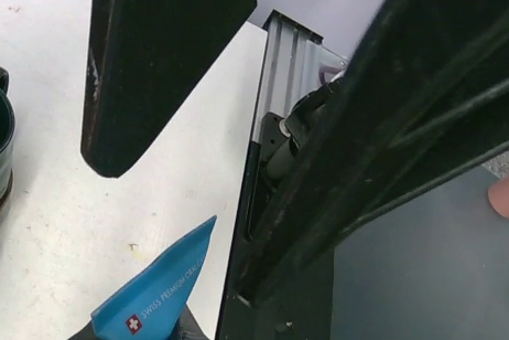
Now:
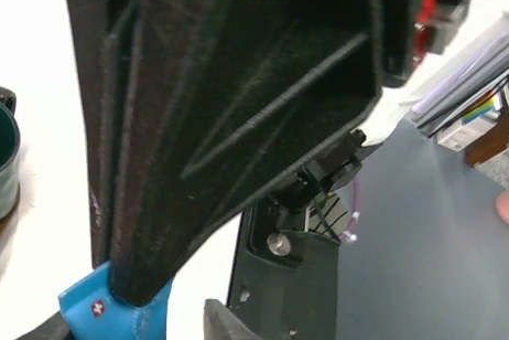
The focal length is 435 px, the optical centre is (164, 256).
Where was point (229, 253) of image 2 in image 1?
[227, 242]
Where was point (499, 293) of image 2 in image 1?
[488, 283]
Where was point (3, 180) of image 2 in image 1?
out of view
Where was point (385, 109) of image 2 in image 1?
hidden
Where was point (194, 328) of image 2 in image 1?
hidden
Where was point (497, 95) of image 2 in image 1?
hidden
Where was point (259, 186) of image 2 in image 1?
moved
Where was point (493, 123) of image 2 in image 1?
hidden
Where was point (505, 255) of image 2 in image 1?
[495, 246]
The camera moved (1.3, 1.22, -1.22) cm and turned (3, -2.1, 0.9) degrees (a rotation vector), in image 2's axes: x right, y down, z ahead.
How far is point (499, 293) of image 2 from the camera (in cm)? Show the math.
Same point in image 1: (488, 283)
Lens distortion: too large to triangulate
Estimated depth ≈ 61.5 cm
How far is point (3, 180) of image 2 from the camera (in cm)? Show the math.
Same point in image 1: out of view, so can't triangulate
Estimated depth ≈ 33.4 cm
